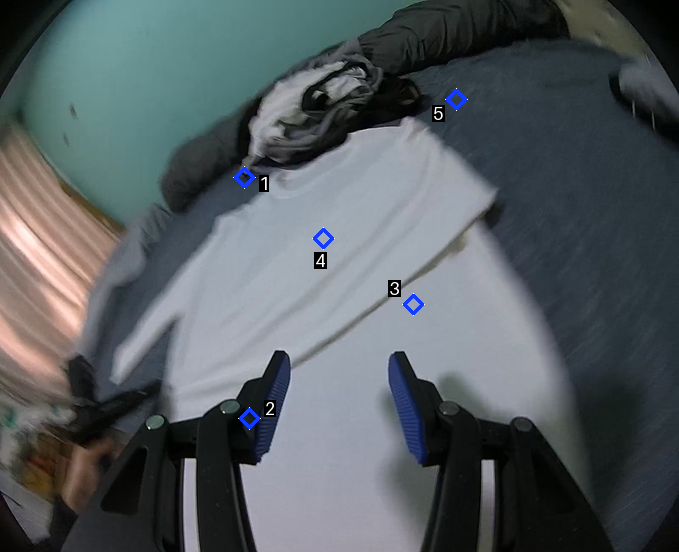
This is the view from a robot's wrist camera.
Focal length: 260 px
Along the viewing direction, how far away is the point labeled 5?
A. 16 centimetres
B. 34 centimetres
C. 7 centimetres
B
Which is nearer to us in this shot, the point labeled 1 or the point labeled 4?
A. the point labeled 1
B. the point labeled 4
B
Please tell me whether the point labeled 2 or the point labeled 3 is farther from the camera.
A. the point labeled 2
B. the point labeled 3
B
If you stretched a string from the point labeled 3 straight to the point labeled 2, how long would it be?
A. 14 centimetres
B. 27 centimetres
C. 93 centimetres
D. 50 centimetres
A
